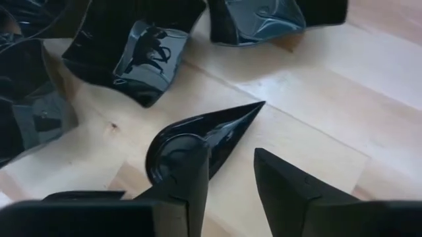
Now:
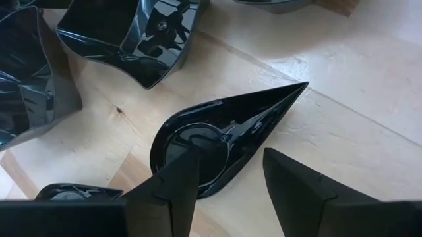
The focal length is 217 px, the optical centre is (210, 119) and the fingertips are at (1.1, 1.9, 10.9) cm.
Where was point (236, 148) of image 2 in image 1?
[216, 152]
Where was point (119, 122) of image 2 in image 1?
[114, 135]
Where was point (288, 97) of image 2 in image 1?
[252, 112]
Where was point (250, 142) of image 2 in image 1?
[226, 146]
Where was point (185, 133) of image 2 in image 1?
[175, 142]
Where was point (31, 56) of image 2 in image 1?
[28, 80]
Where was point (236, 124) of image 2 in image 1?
[214, 133]
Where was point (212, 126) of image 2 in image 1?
[196, 135]
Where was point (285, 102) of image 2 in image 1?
[250, 115]
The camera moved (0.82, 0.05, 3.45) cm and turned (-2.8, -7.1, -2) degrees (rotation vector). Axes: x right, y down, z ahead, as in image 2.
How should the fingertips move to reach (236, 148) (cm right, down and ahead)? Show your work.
Match in image 1: (216, 152)
Lens distortion: small
With the camera's turn undone = (216, 152) rotated by (2.8, 7.1, 2) degrees = (242, 142)
Disparity in x = 242 − 236 = 6 px, too small to triangulate
Depth ≈ 11.7 cm
Right of the camera = (x − centre x) × depth ÷ focal length = (236 − 210) × 11.7 ÷ 217 = 1.4 cm
Down from the camera = (y − centre y) × depth ÷ focal length = (148 − 119) × 11.7 ÷ 217 = 1.6 cm
Offset = (right, down, depth) − fingertips = (1.4, 1.6, 11.7) − (1.1, 1.9, 10.9) = (0.3, -0.3, 0.8) cm
Is that point where the fingertips would close? maybe
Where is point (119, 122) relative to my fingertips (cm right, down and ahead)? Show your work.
Match in image 1: (114, 135)
Lens distortion: small
With the camera's turn undone = (114, 135) rotated by (2.8, 7.1, 2) degrees = (144, 121)
Disparity in x = 144 − 119 = 25 px
Pixels from centre = 144 − 210 = -66 px
Depth = (focal length × move right − pixels from centre × move ahead) ÷ disparity = (217 × 0.82 − (-66) × 3.45) ÷ 25 = (177.94 − (-227.7)) ÷ 25 = 405.64 ÷ 25 = 16.2 cm
Right of the camera = (x − centre x) × depth ÷ focal length = (119 − 210) × 16.2 ÷ 217 = -6.8 cm
Down from the camera = (y − centre y) × depth ÷ focal length = (122 − 119) × 16.2 ÷ 217 = 0.2 cm
Offset = (right, down, depth) − fingertips = (-6.8, 0.2, 16.2) − (1.1, 1.9, 10.9) = (-7.9, -1.7, 5.3) cm
Is that point where the fingertips would close? no
